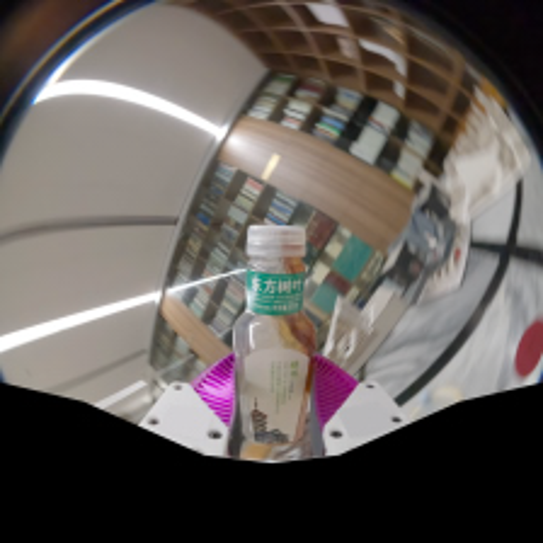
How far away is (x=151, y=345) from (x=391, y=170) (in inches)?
214.50

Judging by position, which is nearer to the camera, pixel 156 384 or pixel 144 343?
pixel 144 343

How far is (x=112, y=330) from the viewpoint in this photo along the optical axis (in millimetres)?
2953

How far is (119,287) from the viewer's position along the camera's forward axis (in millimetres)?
2673

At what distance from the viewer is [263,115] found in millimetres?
2217

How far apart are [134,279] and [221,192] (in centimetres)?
195.0

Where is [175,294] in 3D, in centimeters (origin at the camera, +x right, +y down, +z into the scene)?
(-165.2, 40.7, 337.1)

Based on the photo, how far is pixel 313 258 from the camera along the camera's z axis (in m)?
2.311

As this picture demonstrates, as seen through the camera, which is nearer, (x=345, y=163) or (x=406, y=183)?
(x=406, y=183)

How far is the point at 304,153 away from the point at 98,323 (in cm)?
403.8

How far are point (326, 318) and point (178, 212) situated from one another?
256.9 cm

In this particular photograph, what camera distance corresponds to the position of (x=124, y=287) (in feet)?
9.083

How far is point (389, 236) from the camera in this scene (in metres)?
1.893

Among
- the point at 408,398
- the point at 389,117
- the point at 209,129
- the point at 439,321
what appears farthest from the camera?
the point at 209,129

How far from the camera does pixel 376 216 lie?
1926mm

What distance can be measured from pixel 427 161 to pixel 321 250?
5.514 ft

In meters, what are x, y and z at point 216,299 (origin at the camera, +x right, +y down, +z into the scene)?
(-0.793, 0.411, 2.977)

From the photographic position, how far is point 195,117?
2028 mm

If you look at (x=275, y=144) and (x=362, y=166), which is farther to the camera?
(x=275, y=144)

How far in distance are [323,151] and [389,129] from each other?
33.70 inches

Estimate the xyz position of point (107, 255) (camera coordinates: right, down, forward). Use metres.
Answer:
(-2.214, -0.203, 2.209)

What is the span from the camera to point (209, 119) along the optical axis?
7.382 feet

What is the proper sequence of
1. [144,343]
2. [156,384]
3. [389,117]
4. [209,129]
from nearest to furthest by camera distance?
[389,117] → [209,129] → [144,343] → [156,384]
